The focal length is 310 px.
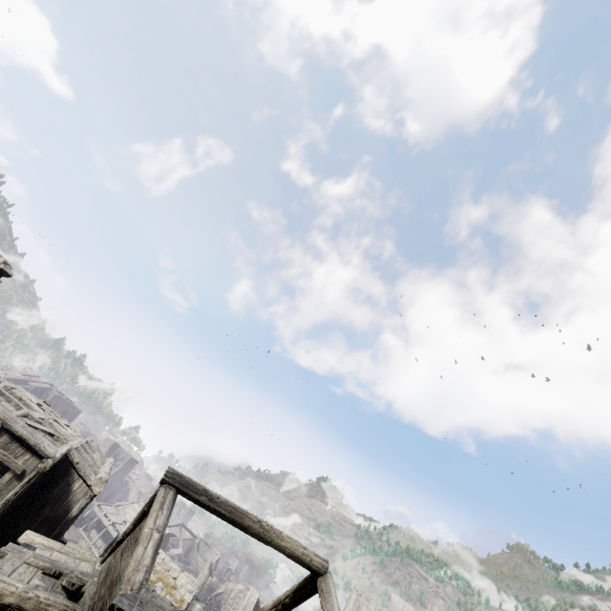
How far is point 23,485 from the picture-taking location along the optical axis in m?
10.9

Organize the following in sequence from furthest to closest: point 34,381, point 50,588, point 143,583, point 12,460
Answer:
1. point 34,381
2. point 12,460
3. point 50,588
4. point 143,583

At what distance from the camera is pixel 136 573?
207 inches

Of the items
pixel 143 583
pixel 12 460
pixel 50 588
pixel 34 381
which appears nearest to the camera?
pixel 143 583

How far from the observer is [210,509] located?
7.85m

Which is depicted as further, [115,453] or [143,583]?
[115,453]

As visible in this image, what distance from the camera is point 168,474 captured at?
779cm

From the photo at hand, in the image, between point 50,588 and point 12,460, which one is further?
point 12,460

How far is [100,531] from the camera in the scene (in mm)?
40094

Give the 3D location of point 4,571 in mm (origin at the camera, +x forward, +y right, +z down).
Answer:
(6641, -6547, 5779)

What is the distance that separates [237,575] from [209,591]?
70.0 ft

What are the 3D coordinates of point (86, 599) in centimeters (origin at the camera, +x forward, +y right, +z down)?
(682, -489, 655)

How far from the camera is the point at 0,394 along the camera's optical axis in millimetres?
12977

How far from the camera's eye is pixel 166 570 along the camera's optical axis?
61.6 ft

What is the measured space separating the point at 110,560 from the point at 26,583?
2.02m

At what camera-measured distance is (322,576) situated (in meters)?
8.11

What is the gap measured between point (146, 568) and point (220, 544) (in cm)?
8043

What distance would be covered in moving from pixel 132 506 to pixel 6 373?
30.6 m

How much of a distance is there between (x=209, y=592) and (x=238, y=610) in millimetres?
24915

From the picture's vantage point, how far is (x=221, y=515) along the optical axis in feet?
25.8

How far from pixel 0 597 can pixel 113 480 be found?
67.3 metres

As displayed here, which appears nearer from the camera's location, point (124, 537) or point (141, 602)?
point (141, 602)

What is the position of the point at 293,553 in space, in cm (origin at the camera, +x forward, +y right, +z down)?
(805, -31, 653)
